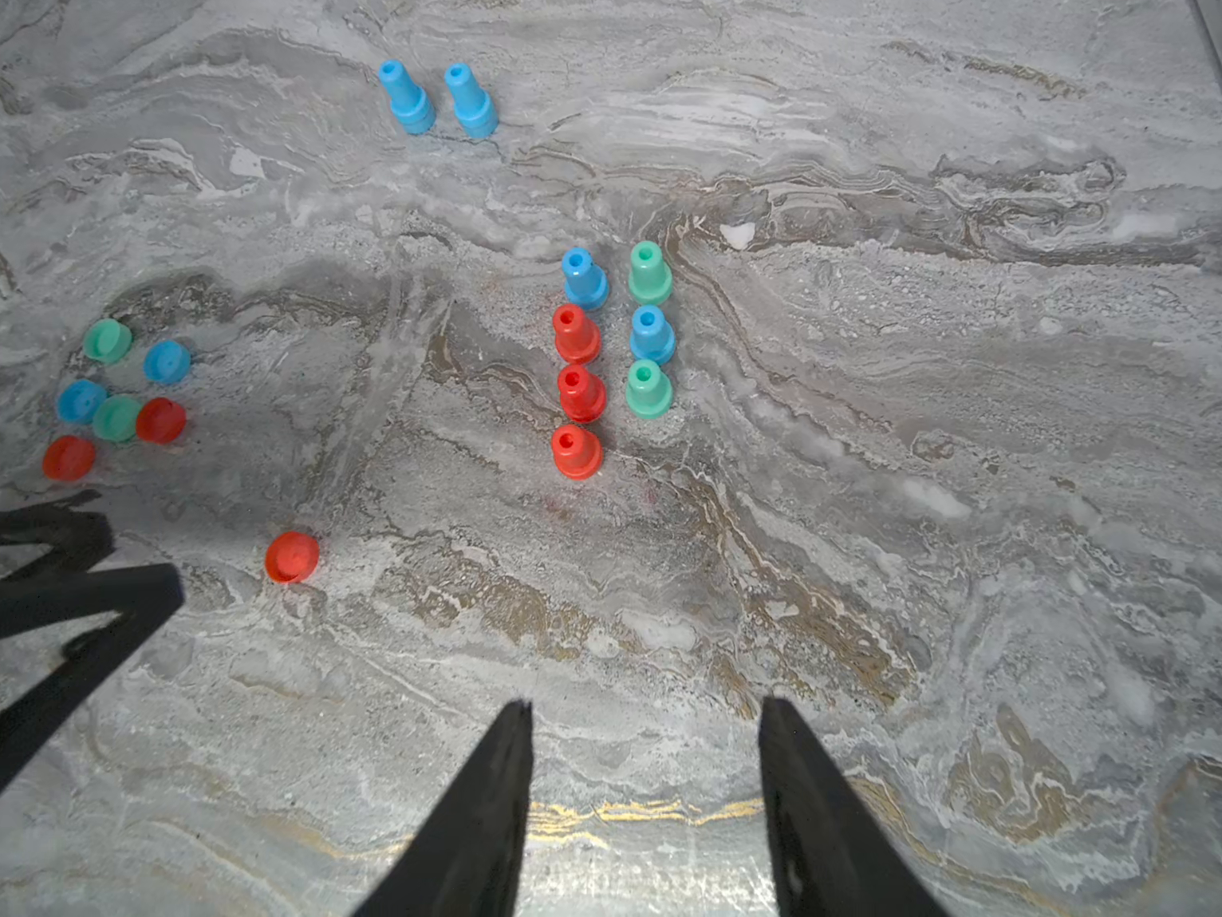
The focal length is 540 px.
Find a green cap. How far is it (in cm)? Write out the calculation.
Pixel: (650, 389)
Edges: (648, 360), (648, 418)
Size in the image = 418 - 360 = 58 px
True size ≈ 3.2 cm
Distance from the camera = focal length × true size / size in the image = 540 × 3.2 / 58 = 29.8 cm
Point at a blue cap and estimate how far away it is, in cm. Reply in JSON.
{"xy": [166, 366], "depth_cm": 34.0}
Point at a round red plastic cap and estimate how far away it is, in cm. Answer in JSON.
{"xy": [293, 549], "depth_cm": 29.8}
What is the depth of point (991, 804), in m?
0.239
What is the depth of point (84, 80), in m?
0.429
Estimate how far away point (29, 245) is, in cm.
38.5
